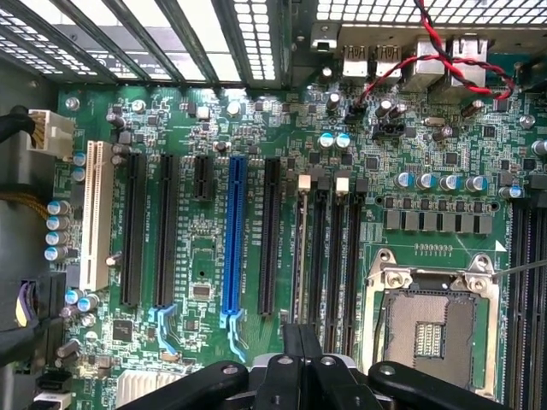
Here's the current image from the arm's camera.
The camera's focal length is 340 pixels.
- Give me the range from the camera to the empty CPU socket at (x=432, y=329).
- about 0.194 metres
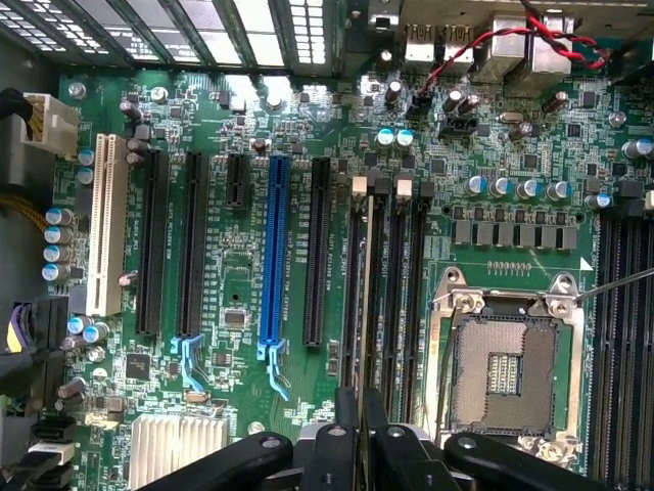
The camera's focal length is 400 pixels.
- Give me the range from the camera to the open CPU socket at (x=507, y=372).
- about 0.198 metres
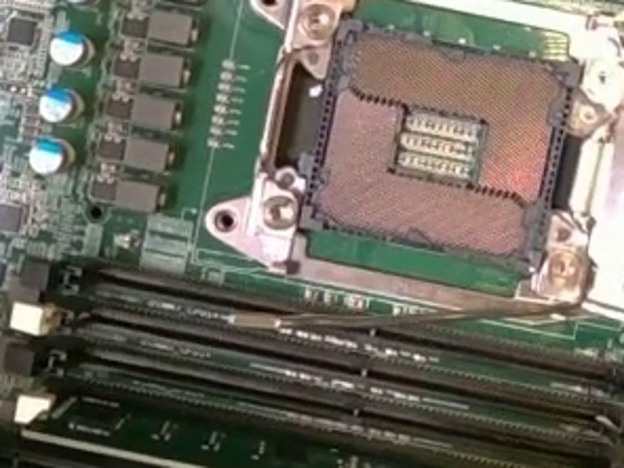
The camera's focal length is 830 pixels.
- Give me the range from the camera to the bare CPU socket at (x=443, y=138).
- about 0.204 metres
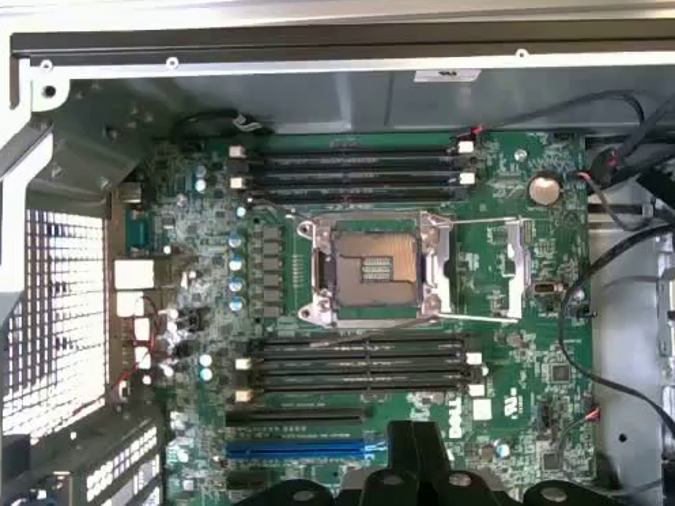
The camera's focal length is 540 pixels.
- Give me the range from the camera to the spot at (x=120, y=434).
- about 0.313 metres
